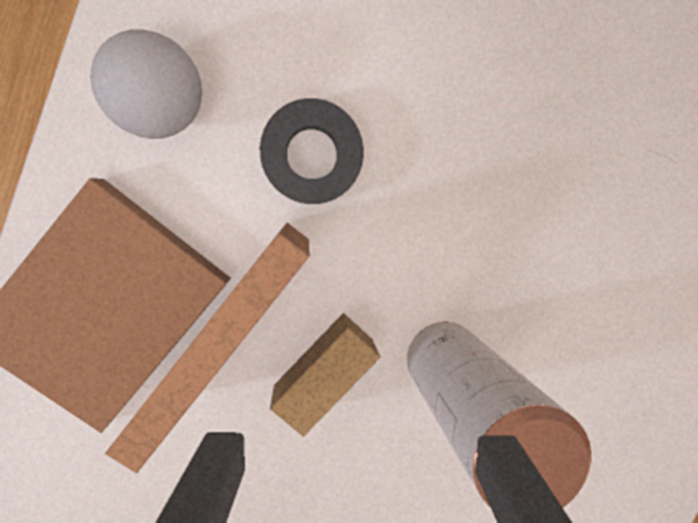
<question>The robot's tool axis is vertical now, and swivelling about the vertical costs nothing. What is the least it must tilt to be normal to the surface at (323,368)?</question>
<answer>1 degree</answer>
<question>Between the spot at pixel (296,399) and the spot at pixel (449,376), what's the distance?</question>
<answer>10 cm</answer>
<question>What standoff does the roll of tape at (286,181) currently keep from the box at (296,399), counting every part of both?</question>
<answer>8 cm</answer>
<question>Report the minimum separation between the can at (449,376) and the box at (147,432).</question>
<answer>10 cm</answer>
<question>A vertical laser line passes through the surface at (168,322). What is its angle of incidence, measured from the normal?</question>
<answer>0 degrees</answer>
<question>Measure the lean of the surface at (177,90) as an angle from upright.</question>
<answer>40 degrees</answer>
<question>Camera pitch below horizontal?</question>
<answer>80 degrees</answer>
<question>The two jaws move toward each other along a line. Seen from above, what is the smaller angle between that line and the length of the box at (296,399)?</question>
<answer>47 degrees</answer>
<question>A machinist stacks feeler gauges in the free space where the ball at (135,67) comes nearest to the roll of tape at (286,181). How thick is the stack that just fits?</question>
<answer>4 cm</answer>
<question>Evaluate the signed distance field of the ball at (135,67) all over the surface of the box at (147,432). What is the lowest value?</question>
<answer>8 cm</answer>
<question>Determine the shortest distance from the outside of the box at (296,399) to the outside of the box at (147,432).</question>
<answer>4 cm</answer>
